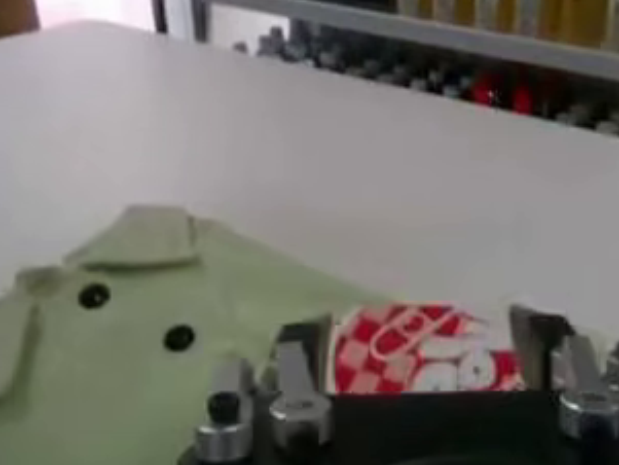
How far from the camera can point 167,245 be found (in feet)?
1.481

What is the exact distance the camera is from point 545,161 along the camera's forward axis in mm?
522

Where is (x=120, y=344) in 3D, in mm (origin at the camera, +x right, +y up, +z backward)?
(-96, -57, -377)

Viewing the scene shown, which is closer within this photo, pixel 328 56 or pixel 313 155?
pixel 313 155

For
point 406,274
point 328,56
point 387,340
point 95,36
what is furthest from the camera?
point 328,56

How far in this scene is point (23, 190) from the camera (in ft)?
1.745

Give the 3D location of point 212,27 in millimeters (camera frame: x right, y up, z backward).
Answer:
(-320, 696, -2339)

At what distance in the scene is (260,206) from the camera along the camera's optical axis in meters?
0.491

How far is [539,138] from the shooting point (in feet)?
1.831

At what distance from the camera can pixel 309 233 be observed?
0.459 meters

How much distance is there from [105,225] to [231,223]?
0.279 ft

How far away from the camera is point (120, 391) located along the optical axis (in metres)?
0.348

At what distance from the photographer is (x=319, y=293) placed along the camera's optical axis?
404mm

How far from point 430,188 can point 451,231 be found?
5.9 centimetres

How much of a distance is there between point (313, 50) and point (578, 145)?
965mm

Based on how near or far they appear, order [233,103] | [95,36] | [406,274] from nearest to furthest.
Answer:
[406,274]
[233,103]
[95,36]

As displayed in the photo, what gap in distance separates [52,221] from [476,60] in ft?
3.292

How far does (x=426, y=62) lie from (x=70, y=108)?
0.861 metres

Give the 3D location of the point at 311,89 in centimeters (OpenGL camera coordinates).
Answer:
(0.4, 14.2, -67.3)

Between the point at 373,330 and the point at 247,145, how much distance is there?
0.263 meters

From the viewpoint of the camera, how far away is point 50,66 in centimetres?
76.1

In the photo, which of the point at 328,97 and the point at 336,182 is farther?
the point at 328,97
